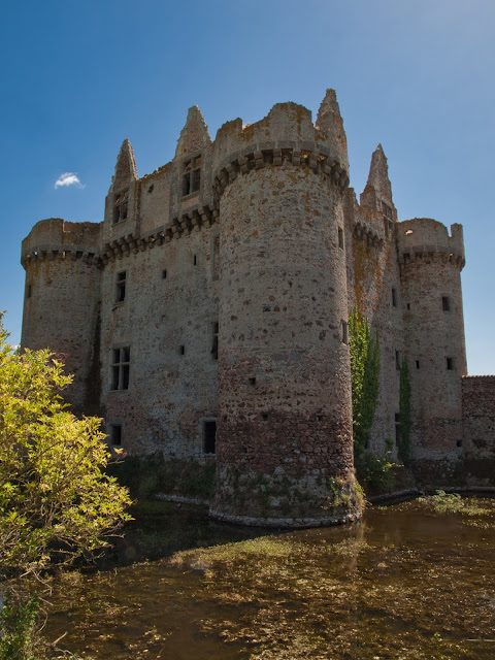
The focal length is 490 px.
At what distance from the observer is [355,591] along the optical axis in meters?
7.74

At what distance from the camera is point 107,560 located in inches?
385

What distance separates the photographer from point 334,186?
1530cm

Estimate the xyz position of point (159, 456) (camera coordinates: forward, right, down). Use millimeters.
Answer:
(18500, -3303, 4732)

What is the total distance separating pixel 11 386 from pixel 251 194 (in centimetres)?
1019

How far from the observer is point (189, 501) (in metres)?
16.1

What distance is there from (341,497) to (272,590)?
530 cm

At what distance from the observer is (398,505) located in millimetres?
15992

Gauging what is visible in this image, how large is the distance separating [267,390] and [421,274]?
1265cm

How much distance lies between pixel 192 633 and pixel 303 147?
12.5 meters

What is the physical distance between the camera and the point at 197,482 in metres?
16.4

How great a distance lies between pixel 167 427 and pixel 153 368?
98.9 inches

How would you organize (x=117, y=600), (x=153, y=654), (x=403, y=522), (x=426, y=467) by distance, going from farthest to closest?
(x=426, y=467) > (x=403, y=522) > (x=117, y=600) > (x=153, y=654)

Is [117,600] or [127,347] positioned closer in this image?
[117,600]

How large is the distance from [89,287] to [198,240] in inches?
279

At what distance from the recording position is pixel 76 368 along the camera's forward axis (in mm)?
22266

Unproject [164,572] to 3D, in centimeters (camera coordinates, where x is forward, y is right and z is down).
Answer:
(882, -148, 434)

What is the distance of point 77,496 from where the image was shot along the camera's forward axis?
23.1 ft

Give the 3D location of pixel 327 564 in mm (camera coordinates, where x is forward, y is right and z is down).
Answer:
(9094, 1472, 4320)

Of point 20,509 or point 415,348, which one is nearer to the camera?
point 20,509

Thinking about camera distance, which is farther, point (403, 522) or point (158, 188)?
point (158, 188)

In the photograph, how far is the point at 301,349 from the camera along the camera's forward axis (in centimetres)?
1334

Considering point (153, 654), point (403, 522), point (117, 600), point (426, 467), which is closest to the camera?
point (153, 654)
